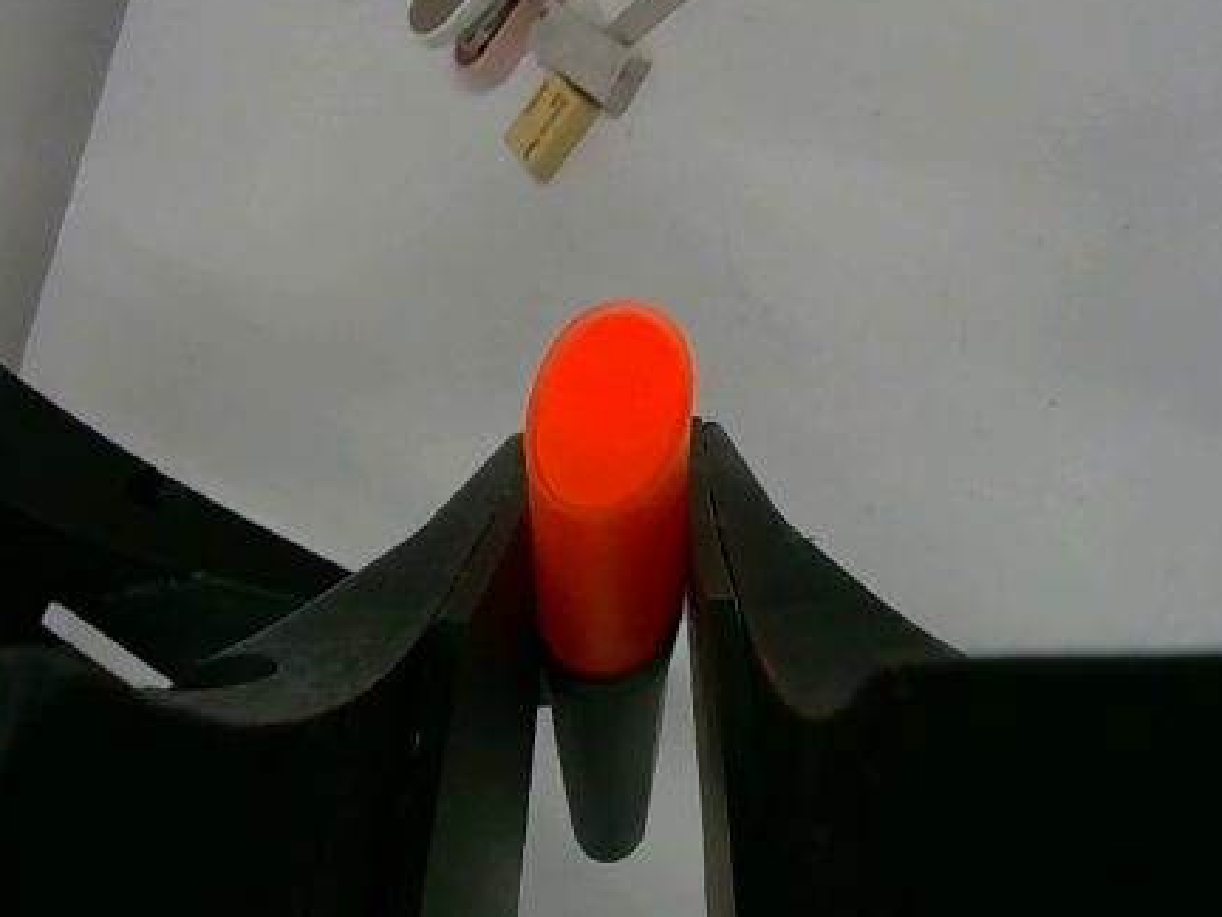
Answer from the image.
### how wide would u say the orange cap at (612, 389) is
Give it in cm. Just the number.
1.7

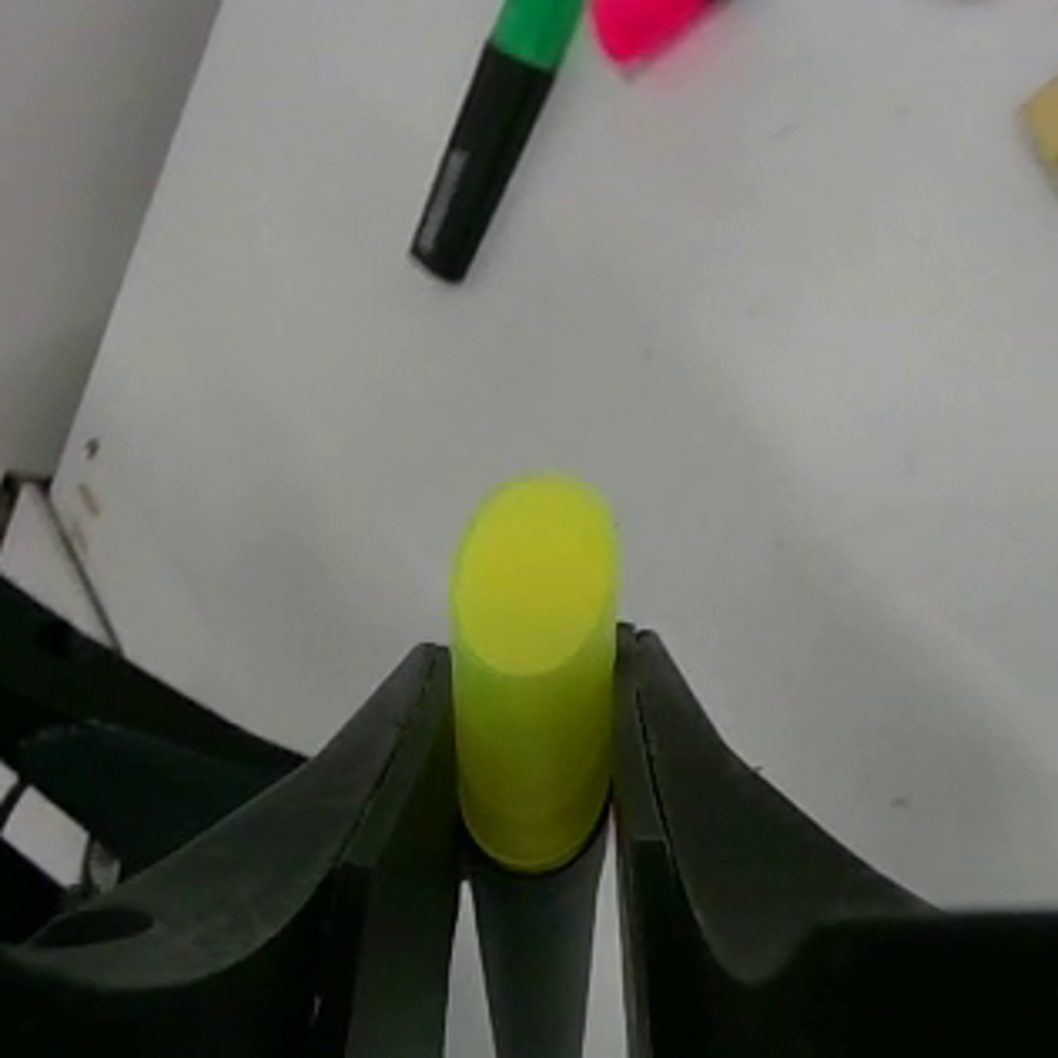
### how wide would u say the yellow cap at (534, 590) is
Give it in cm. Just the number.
1.5

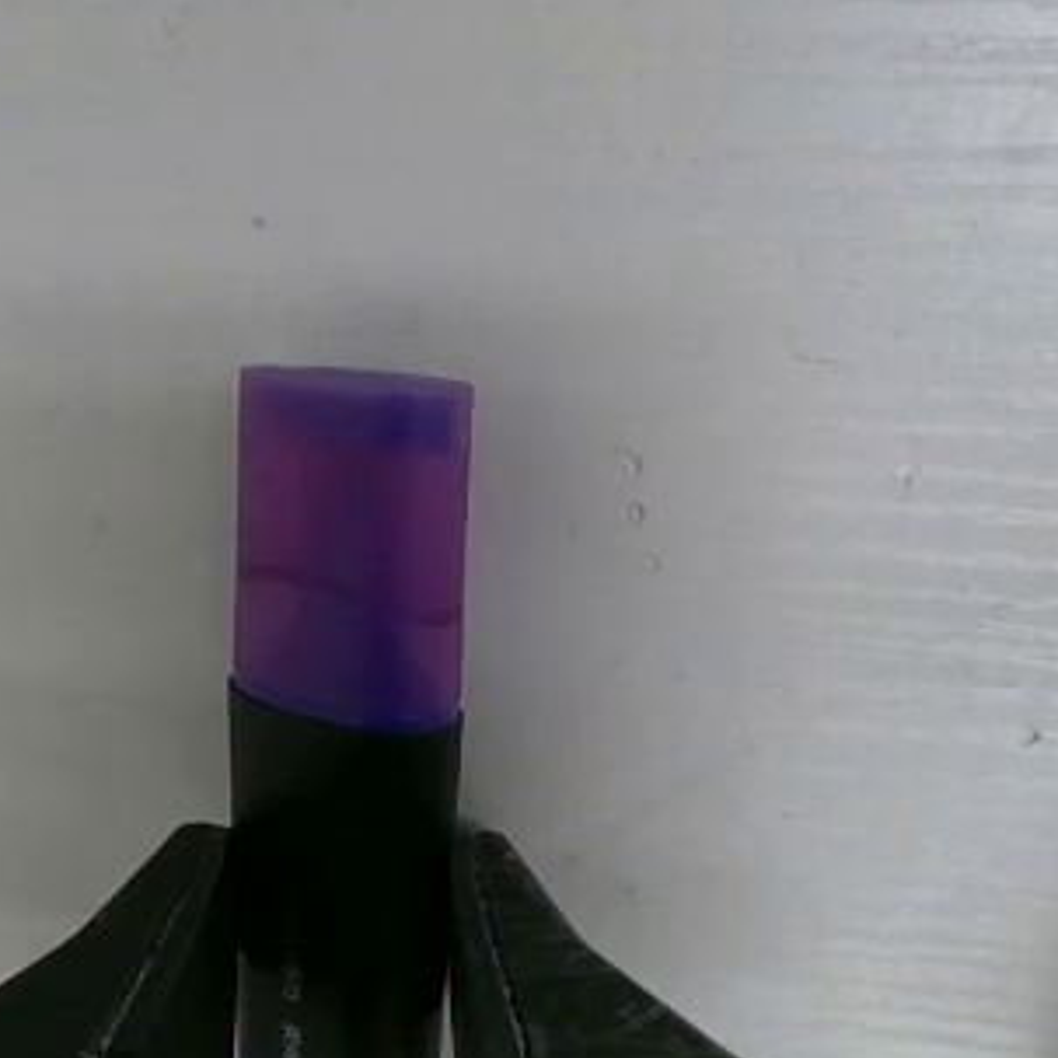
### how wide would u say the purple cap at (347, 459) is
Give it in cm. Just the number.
2.1

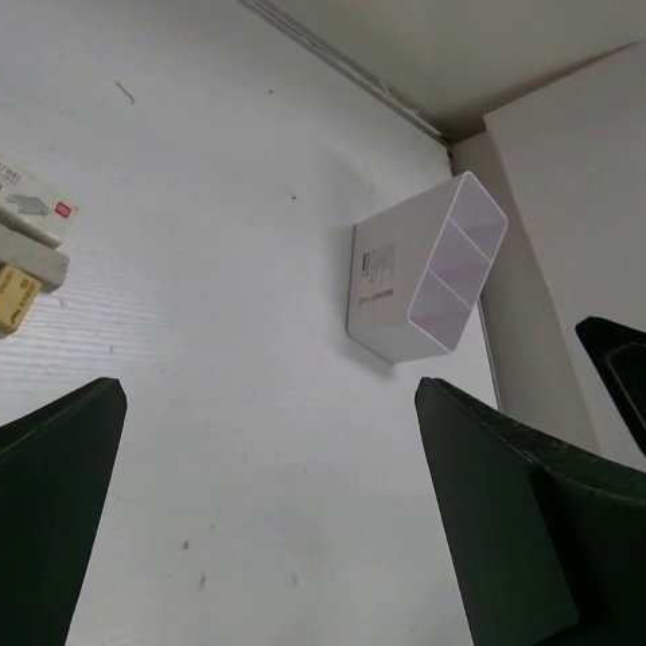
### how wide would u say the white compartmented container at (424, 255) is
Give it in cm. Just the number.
14.5

